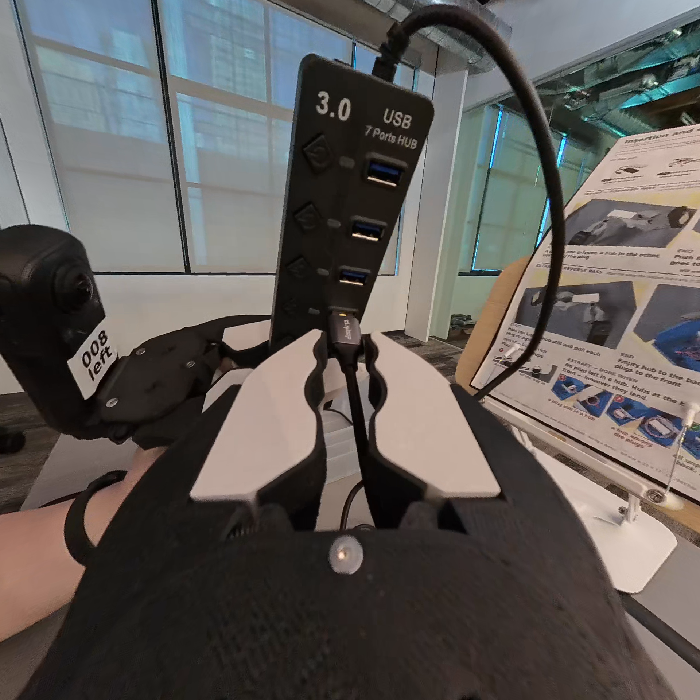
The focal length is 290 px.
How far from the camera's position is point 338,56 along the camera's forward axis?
2.599 metres

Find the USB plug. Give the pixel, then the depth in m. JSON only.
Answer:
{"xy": [343, 333], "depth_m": 0.138}

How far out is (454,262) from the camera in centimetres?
351.4

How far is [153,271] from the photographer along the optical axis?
241.8cm

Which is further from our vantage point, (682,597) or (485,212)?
(485,212)

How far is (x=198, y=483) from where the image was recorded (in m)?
0.066

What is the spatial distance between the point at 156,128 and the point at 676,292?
3.013 m

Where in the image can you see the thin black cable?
[358,412]

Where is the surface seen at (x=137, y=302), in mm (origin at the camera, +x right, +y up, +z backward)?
(-1716, 388, -2377)

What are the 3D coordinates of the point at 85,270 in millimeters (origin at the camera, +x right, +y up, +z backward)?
(-126, 38, -140)

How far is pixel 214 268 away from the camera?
2.637 meters

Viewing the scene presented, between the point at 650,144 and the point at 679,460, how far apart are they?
16.33 inches

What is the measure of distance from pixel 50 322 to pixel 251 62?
322.2cm

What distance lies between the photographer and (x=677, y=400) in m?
0.285

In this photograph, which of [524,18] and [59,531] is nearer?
[59,531]

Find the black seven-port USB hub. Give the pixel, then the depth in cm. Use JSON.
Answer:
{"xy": [341, 212], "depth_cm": 11.7}

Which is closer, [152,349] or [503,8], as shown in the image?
[152,349]

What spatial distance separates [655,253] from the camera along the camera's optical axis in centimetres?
32.6

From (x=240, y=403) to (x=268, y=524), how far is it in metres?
0.039

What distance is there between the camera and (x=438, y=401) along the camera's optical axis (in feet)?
0.290
